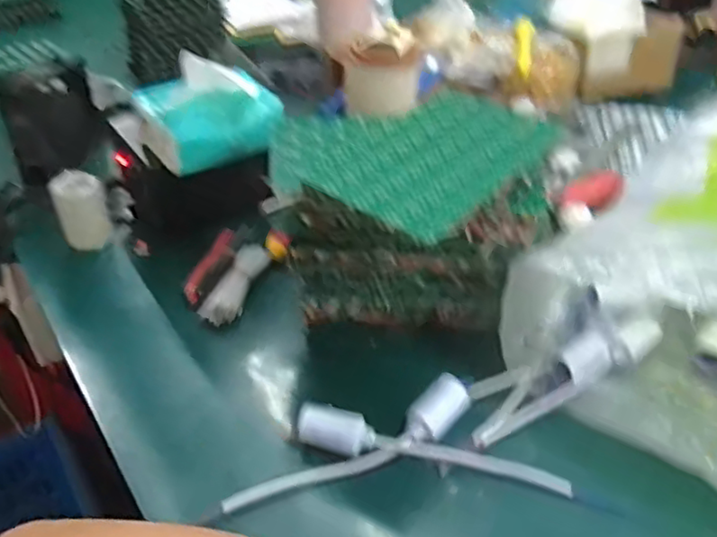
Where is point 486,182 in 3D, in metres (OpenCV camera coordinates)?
(0.088, -0.059, 0.431)

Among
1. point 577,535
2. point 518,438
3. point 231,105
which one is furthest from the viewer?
point 231,105

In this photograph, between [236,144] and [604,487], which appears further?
[236,144]

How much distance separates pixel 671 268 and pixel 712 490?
0.16 metres

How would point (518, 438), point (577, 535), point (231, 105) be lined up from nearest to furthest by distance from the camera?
point (577, 535)
point (518, 438)
point (231, 105)

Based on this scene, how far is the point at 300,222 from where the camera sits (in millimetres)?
494

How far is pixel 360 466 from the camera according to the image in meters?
0.44

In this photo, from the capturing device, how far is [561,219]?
2.157 ft

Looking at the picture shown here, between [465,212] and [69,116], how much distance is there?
579 millimetres

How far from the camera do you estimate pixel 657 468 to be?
0.44 m

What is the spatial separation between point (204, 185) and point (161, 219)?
5.7 centimetres

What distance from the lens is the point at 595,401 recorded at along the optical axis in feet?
1.58

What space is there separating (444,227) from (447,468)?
0.563 ft

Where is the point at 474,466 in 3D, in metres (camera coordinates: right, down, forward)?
(0.080, 0.137, 0.438)

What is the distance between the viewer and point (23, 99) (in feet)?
2.29

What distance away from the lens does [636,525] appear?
414 mm

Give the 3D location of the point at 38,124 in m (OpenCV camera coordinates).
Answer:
(-0.368, -0.165, 0.725)

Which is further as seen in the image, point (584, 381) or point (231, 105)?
point (231, 105)

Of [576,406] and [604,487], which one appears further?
[576,406]

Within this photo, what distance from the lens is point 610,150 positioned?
2.621ft

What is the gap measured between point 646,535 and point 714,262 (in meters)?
0.18

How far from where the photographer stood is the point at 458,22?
798 mm

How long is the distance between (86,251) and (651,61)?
77.9 centimetres
